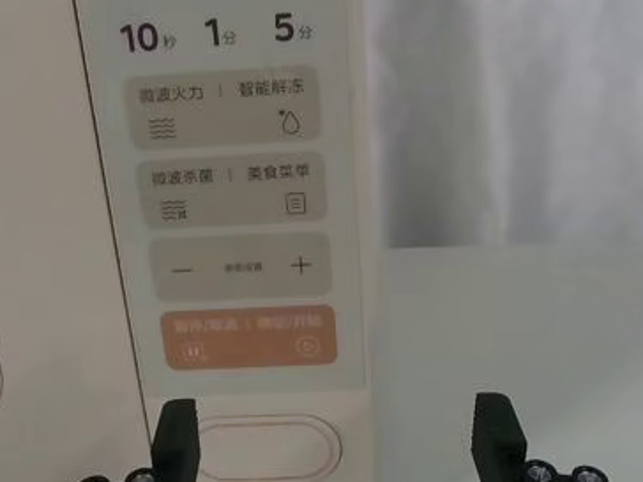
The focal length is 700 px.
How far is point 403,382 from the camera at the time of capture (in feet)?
1.179

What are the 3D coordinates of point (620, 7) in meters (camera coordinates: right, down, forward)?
(0.223, -0.174, 0.510)

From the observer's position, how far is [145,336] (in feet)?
0.782

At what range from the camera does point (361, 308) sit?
23.4cm

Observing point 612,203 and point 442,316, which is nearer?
point 442,316

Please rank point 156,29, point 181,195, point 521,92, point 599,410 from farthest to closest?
1. point 521,92
2. point 599,410
3. point 181,195
4. point 156,29

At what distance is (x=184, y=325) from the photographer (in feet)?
0.775

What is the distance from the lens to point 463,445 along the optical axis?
12.48 inches

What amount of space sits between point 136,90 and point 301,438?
135 mm

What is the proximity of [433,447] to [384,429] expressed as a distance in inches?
0.96

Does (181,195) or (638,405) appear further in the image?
(638,405)

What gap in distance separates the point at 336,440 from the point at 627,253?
30.7cm

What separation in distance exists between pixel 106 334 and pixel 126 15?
108 mm

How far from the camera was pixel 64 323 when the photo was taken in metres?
0.238

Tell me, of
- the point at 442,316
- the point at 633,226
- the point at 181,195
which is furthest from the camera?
the point at 633,226

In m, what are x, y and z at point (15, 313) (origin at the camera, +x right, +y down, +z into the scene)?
(-0.105, 0.025, 0.237)

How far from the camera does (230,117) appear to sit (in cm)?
20.7

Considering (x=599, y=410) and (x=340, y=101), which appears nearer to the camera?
(x=340, y=101)

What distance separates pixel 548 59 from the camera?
528 millimetres

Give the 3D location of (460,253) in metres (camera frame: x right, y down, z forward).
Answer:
(0.096, 0.008, 0.489)

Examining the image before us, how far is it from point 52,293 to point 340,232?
9.9cm

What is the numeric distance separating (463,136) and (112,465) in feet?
1.273

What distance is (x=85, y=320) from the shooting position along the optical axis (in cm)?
23.7
